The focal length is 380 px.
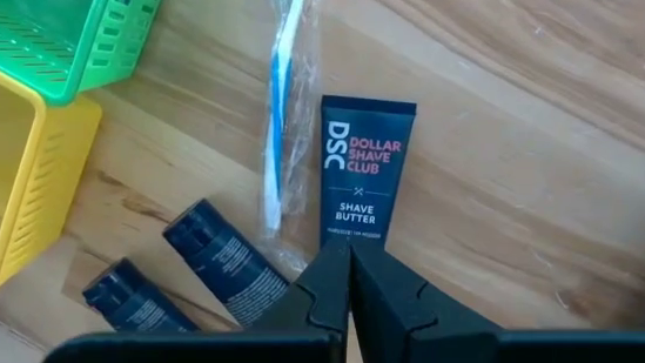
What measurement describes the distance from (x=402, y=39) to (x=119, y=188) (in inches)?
6.90

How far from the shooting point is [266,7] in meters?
0.189

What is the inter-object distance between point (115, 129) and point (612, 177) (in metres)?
0.259

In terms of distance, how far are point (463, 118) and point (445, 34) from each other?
0.133ft

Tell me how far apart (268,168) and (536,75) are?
13.9 centimetres

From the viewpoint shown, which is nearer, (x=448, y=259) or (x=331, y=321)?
(x=331, y=321)

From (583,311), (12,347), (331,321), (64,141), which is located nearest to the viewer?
(331,321)

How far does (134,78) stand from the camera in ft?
0.670

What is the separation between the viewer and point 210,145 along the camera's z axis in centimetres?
20.6

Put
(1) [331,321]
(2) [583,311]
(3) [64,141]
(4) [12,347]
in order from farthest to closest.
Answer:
(4) [12,347]
(2) [583,311]
(3) [64,141]
(1) [331,321]

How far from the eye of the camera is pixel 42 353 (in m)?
0.248

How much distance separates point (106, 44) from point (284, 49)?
0.261 feet

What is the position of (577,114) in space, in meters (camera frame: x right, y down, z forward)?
(0.121, -0.032, 0.180)

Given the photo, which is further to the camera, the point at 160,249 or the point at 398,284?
the point at 160,249

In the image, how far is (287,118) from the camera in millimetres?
198

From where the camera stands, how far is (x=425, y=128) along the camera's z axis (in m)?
0.191

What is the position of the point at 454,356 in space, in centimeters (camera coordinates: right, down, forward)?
(1.5, 2.0, 4.4)

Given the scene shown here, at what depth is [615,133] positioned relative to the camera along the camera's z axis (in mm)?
180

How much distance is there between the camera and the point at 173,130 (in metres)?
0.207

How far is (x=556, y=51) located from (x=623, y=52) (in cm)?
2.8

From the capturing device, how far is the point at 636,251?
0.618ft

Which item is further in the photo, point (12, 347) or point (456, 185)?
point (12, 347)

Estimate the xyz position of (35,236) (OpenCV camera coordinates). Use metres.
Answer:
(-0.151, 0.029, 0.195)
